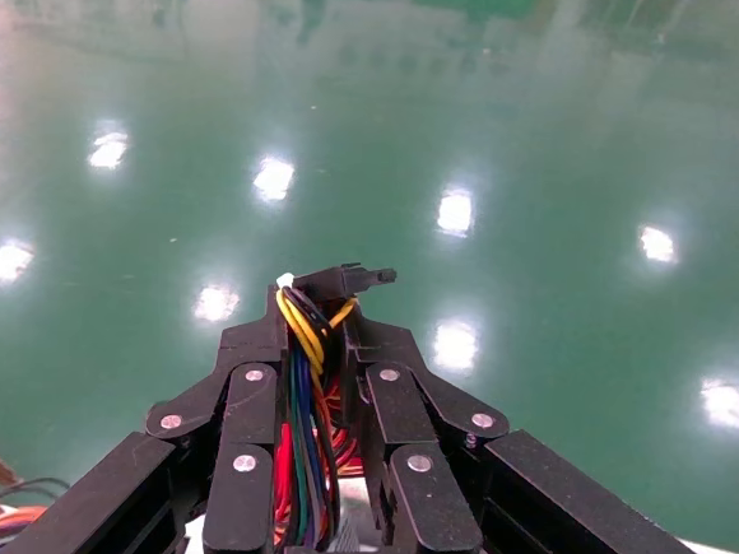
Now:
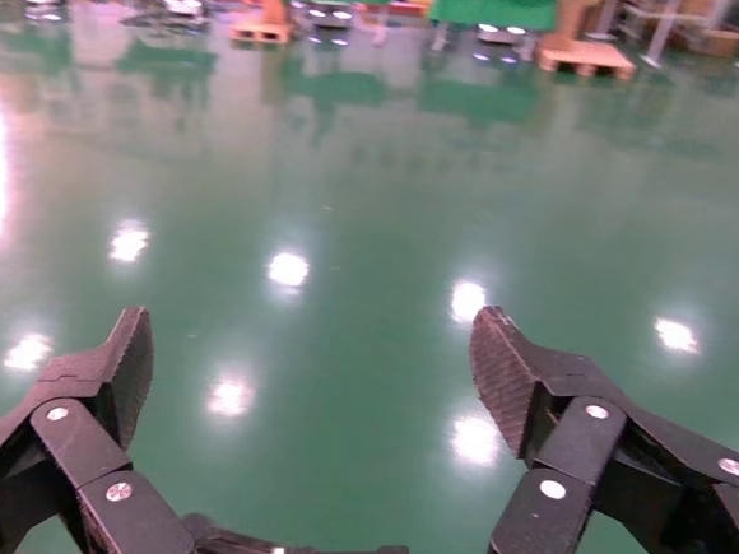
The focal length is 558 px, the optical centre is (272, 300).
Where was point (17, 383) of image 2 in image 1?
[0, 291]
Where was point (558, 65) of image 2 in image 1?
out of view
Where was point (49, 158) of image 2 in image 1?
[17, 52]
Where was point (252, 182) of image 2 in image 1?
[236, 81]
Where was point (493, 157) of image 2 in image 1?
[490, 56]
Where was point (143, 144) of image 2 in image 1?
[118, 38]
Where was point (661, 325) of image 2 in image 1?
[645, 236]
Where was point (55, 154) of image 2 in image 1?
[23, 48]
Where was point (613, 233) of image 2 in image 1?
[607, 139]
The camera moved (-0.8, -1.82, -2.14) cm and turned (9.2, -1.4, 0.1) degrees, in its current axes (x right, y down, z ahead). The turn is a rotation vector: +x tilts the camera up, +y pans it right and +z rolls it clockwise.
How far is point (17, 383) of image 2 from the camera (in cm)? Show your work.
In image 1: (0, 291)
Lens distortion: small
Without the rotation = (0, 291) rotated by (-9.2, 1.4, -0.1) degrees = (14, 381)
Parallax in x = 14 - 17 = -3 px, too small to triangulate
Estimated depth ≈ 167.4 cm
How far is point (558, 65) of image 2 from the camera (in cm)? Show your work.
In image 1: out of view, so can't triangulate
Estimated depth ≈ 526.4 cm
